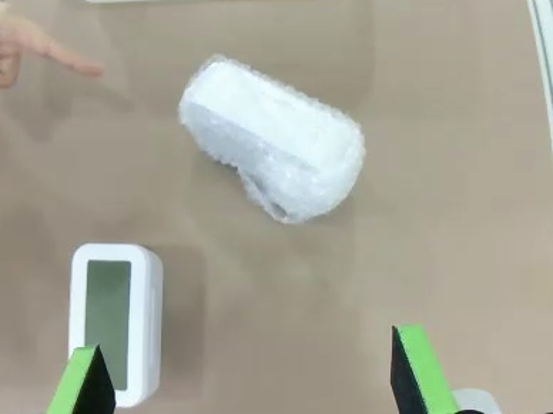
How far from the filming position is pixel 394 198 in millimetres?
456

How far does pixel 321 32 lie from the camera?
0.489 m

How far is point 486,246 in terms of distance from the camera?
44.2 centimetres

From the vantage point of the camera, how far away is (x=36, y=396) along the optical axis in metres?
0.444

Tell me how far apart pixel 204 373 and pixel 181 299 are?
70 mm

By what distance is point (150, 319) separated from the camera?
416mm

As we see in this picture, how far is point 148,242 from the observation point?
0.464m

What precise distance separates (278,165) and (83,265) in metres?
0.186

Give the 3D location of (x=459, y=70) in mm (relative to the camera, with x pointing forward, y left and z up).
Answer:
(473, -180, 132)

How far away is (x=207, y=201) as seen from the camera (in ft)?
1.531

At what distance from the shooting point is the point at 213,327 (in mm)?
446

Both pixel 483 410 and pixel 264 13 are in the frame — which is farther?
pixel 264 13

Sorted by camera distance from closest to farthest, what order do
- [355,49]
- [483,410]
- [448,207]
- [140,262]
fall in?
[483,410] < [140,262] < [448,207] < [355,49]

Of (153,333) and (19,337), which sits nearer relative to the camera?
(153,333)

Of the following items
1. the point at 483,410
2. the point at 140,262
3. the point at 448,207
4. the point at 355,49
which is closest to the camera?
the point at 483,410

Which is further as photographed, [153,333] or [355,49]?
[355,49]

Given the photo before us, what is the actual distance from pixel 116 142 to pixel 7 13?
0.599 ft

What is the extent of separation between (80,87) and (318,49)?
0.245 metres

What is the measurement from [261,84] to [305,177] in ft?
0.273

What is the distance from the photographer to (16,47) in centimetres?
34.0

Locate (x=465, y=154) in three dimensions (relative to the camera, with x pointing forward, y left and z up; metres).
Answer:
(0.458, -0.176, 0.048)

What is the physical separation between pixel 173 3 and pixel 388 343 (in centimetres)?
39.8

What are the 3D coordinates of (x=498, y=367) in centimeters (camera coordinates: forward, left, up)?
(42.2, -20.1, -14.4)
